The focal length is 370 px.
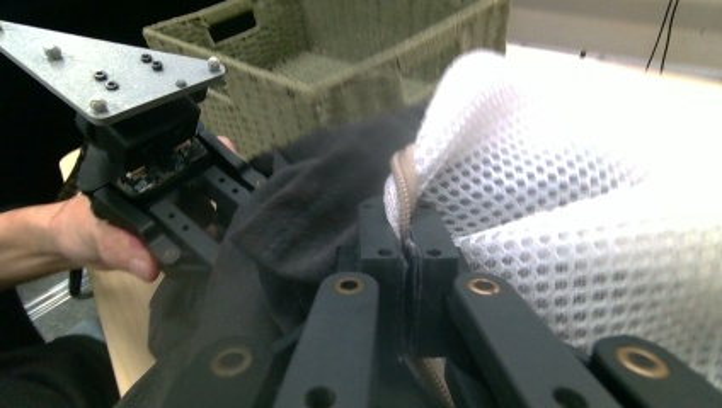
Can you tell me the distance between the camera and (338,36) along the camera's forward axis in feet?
1.911

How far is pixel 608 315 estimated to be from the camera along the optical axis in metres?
0.088

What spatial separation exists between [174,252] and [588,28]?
5.381ft

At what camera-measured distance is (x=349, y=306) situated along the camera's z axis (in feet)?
0.211

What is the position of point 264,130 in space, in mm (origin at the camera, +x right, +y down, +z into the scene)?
(-88, -68, 343)

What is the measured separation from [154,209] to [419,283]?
0.529ft

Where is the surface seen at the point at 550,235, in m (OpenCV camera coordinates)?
(0.046, 0.008, 0.090)

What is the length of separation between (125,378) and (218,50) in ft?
1.546

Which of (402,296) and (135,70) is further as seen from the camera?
(135,70)

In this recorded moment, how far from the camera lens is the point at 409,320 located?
82 mm

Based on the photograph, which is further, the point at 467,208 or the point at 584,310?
the point at 467,208

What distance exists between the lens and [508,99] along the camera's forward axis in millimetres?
120

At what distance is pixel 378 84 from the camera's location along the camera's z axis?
0.292 m

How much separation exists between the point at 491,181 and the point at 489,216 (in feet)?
0.037

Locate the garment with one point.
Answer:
[290,221]

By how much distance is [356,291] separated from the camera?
69 millimetres

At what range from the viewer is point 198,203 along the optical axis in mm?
214
